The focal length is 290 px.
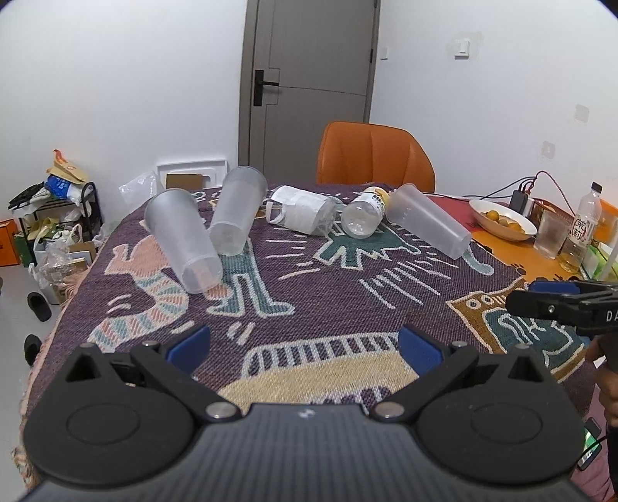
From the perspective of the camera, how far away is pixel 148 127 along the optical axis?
144.2cm

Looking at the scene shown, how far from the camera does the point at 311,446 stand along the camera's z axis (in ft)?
0.158

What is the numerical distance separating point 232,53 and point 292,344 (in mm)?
1751

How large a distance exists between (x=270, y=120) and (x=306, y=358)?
169.7 centimetres

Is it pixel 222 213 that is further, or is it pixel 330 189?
pixel 330 189

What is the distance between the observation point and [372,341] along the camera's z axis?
28.4 centimetres

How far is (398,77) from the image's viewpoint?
4.596 feet

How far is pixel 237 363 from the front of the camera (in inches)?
9.80

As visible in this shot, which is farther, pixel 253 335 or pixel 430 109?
pixel 430 109

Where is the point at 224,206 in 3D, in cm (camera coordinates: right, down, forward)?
(-11.8, -7.4, 40.3)

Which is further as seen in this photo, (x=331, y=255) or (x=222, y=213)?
(x=331, y=255)

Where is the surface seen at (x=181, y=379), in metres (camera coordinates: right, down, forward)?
(-0.035, 0.034, 0.070)

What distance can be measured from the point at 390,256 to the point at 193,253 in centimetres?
28.8

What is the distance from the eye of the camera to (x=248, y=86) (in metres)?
1.491

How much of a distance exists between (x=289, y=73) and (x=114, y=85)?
1106 mm

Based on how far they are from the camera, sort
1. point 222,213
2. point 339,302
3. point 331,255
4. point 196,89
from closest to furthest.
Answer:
point 339,302
point 222,213
point 331,255
point 196,89

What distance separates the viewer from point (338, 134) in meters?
0.900

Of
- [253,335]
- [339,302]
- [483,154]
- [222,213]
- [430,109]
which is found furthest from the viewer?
[430,109]

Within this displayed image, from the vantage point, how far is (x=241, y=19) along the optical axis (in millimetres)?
1246

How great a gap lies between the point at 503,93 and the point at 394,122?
2.655 ft

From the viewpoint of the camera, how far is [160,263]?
36.2cm

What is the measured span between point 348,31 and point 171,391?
6.798 feet

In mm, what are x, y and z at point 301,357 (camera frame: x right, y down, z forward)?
(-4, 95, 261)
